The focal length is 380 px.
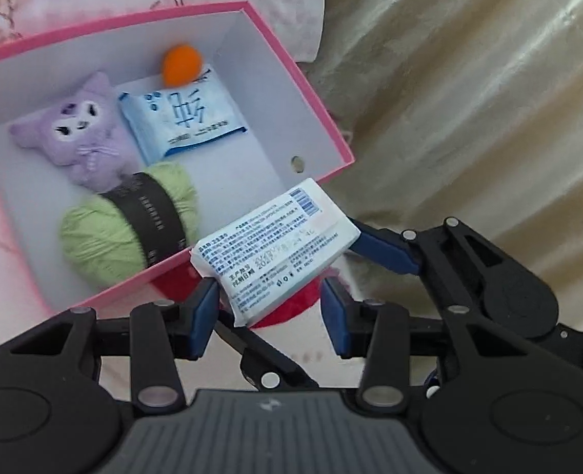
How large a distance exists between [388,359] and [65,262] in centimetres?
29.4

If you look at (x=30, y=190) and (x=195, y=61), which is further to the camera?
(x=195, y=61)

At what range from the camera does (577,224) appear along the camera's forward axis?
1.466ft

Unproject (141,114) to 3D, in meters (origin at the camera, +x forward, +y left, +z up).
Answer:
(0.334, 0.144, 0.116)

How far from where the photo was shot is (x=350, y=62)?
704 millimetres

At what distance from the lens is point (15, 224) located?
0.873 ft

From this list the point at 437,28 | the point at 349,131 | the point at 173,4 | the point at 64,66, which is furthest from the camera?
the point at 349,131

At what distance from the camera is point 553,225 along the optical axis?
476 mm

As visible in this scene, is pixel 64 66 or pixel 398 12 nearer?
pixel 64 66

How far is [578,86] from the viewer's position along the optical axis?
401mm

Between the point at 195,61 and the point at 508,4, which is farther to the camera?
the point at 508,4

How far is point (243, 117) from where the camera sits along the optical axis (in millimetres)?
426

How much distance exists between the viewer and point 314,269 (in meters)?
0.16

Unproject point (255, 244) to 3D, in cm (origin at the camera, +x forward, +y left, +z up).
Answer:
(15.9, 1.5, -0.3)

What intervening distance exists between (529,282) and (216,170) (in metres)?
0.32

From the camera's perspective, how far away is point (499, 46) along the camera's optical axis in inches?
18.43

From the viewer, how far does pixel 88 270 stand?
24.4cm

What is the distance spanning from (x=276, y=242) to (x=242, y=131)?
0.948 feet

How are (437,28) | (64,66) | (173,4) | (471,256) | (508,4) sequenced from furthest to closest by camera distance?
(437,28) → (508,4) → (173,4) → (64,66) → (471,256)

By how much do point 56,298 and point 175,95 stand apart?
0.749 feet

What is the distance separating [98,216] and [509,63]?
571 mm

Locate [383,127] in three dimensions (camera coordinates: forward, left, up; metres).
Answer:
(0.672, -0.171, 0.197)
